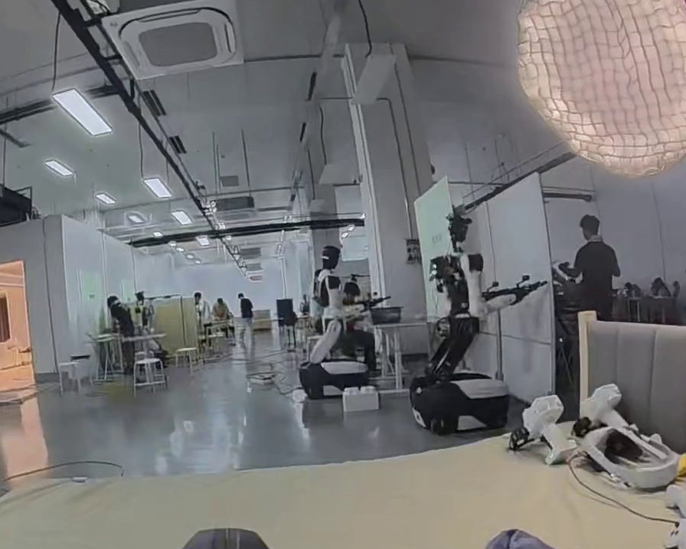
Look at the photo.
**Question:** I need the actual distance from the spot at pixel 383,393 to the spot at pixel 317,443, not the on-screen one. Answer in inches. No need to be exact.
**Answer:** Approximately 55 inches.

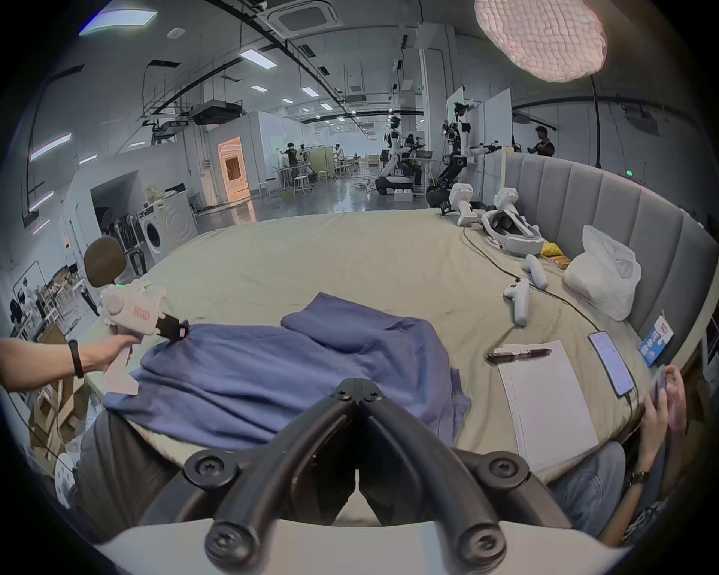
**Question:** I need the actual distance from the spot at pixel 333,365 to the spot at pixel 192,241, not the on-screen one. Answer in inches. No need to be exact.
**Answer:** Approximately 53 inches.

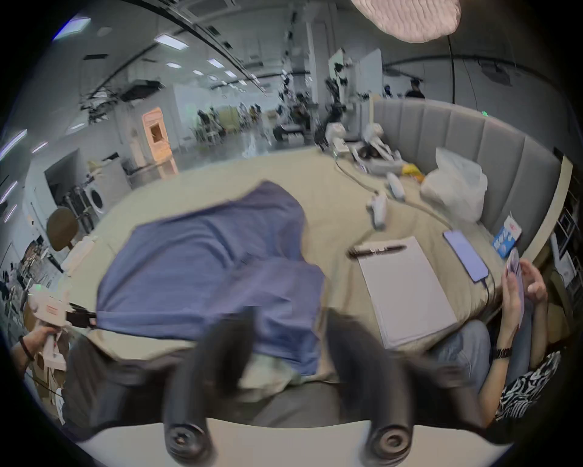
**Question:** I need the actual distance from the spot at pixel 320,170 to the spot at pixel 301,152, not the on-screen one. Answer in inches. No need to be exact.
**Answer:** Approximately 14 inches.

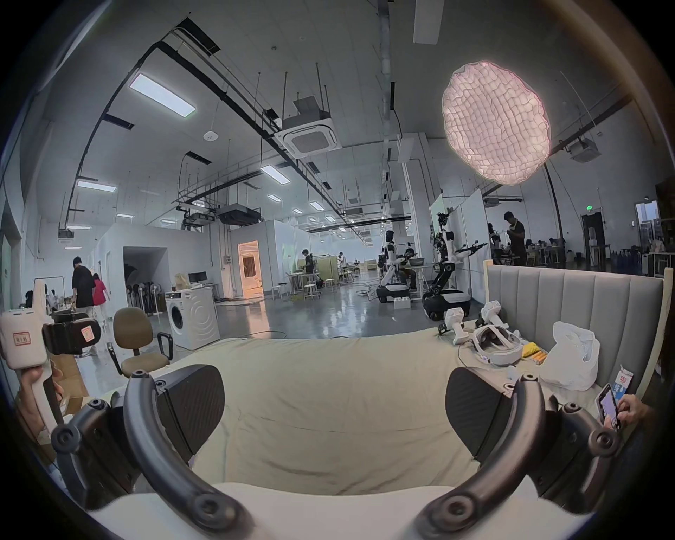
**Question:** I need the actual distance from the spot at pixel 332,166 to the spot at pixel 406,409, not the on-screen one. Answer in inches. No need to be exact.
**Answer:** Approximately 327 inches.

